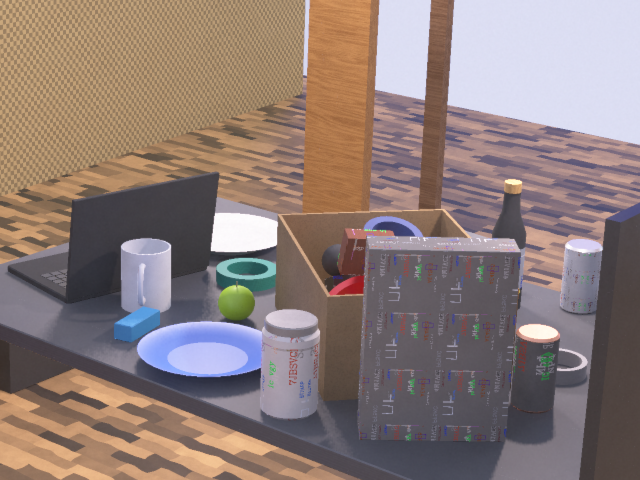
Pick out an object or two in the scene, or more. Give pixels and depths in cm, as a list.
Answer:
- laptop [121,223]: 267.5 cm
- mug [145,274]: 261.7 cm

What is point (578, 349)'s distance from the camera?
2562mm

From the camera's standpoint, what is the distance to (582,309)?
8.881 ft

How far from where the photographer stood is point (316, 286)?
92.56 inches

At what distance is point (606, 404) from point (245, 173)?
479.3 cm

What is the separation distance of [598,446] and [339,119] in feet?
9.639

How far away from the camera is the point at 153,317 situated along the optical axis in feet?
8.431

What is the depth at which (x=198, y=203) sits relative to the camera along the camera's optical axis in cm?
277.7

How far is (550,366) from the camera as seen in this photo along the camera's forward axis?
2293mm

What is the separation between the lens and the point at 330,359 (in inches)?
91.00

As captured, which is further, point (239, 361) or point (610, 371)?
point (239, 361)

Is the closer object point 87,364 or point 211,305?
point 87,364

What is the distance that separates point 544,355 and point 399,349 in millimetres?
251

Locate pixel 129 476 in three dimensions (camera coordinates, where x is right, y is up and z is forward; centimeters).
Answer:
(-49.1, -61.0, 395.1)

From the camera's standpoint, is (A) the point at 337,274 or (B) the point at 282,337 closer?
(B) the point at 282,337

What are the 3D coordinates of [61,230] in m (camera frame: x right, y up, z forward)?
(-0.977, 0.036, 5.791)

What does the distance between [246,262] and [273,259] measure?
0.325ft

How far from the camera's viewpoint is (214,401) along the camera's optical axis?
2.316 metres
